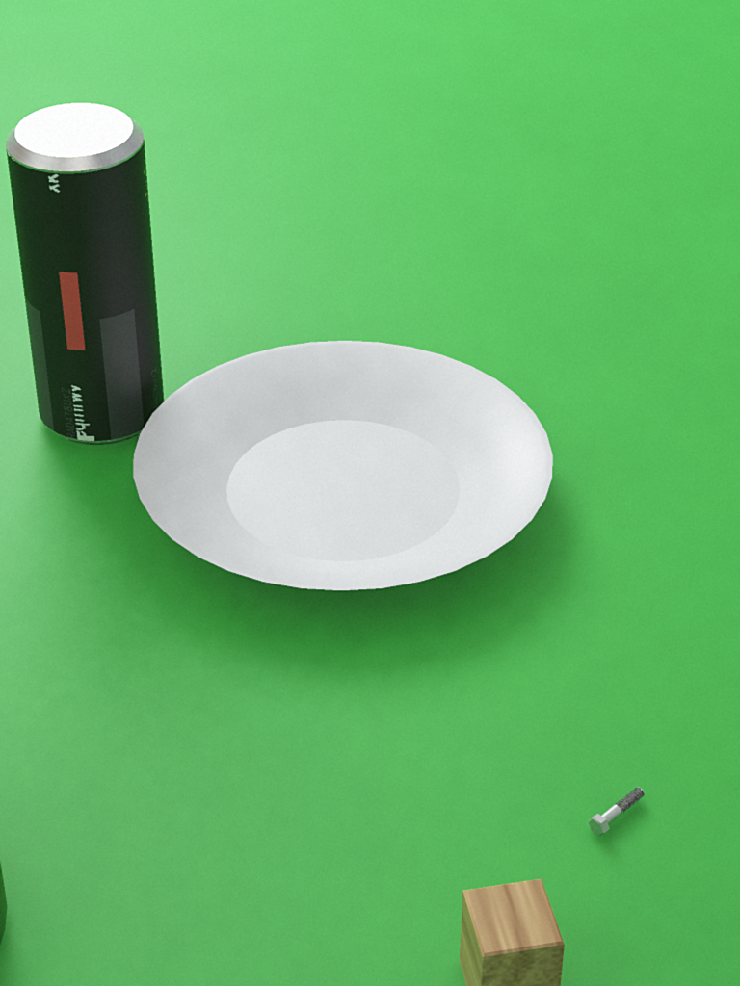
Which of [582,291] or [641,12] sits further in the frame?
[641,12]

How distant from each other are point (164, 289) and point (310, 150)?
15.4 cm

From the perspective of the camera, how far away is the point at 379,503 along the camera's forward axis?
0.771m

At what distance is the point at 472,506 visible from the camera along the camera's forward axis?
763mm

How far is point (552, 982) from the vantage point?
56.8 centimetres

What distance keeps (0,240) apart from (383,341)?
20.7 centimetres

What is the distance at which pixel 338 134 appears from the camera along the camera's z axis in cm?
103.3

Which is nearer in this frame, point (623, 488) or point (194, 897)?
point (194, 897)

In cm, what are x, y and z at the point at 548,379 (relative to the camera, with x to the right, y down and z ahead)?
(7.8, -5.0, 84.8)

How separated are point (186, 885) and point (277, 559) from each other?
0.507ft

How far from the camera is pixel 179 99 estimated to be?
1066 mm

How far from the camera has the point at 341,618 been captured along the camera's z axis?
2.367 feet

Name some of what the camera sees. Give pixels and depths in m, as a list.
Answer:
- can [87, 270]: 0.753 m
- plate [342, 465]: 0.791 m

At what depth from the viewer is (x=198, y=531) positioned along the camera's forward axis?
0.738 metres

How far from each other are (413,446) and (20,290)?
223mm

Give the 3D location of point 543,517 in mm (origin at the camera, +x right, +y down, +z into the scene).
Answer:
(69, 10, 770)

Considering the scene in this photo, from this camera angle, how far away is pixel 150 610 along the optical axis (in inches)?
28.53

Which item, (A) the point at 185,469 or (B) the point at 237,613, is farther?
(A) the point at 185,469
